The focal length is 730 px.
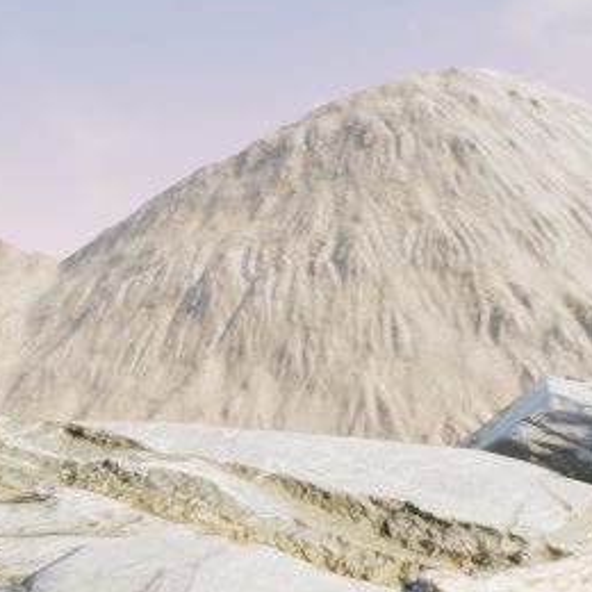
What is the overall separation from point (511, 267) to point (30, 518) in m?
53.5

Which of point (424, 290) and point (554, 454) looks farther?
point (424, 290)

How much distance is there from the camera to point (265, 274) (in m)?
65.9

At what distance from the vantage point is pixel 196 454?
15.9 meters

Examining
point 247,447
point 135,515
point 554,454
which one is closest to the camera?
point 135,515

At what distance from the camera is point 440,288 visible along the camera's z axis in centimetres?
6013

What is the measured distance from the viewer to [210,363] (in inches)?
2283

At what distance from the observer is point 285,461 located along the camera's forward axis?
1660 cm

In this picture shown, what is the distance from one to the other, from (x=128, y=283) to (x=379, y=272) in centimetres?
2771

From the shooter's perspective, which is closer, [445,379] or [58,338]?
[445,379]

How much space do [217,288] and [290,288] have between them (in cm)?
715

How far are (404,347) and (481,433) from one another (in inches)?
1004

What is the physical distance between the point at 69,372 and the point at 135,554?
5660cm

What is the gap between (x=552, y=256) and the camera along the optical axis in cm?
6225

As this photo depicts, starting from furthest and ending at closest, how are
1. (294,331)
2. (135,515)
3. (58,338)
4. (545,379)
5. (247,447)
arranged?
1. (58,338)
2. (294,331)
3. (545,379)
4. (247,447)
5. (135,515)

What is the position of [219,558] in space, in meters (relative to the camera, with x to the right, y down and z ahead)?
(-1.06, 3.60, 9.62)

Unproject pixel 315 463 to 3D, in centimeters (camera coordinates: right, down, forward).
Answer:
(38, 393, 1684)

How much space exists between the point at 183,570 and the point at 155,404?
46.7 metres

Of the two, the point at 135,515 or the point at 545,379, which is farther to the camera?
the point at 545,379

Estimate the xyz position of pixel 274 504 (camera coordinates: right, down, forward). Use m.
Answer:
(-0.50, 4.38, 14.94)

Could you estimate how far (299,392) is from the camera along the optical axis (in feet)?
171

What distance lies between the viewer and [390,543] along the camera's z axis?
596 inches

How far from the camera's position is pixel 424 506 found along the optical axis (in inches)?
621
